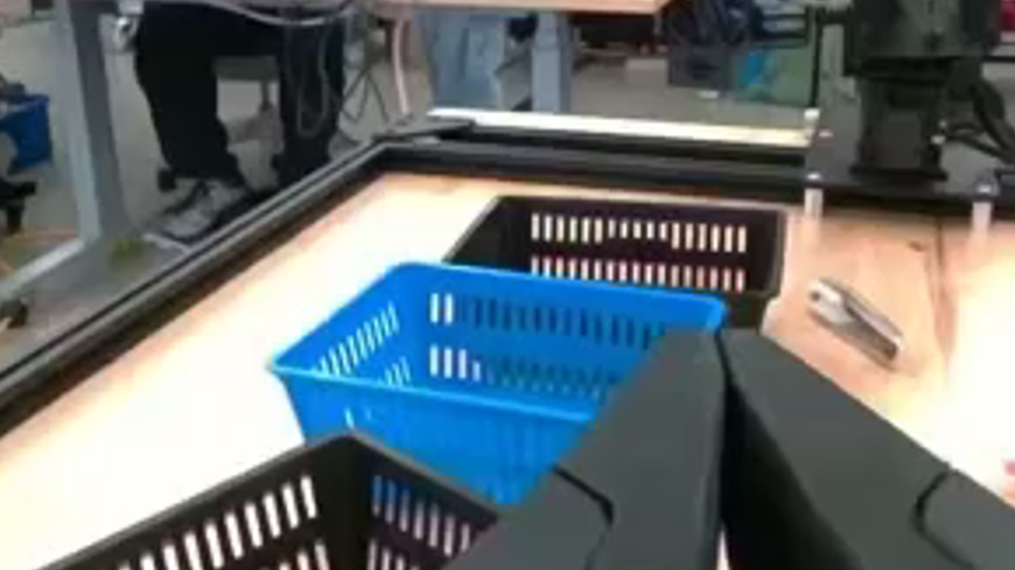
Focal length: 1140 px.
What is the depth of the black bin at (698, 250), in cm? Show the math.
Physical span ≈ 16.0 cm
Opposite edges: (466, 237), (779, 271)
Apparent span = sqrt((779 - 466)^2 + (271 - 237)^2) = 315 px
Distance = focal length * physical span / apparent span = 1140 * 16.0 / 315 = 57.9 cm
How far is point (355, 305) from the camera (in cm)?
47.7
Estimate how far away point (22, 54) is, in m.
3.29
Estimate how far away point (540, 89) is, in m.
2.58
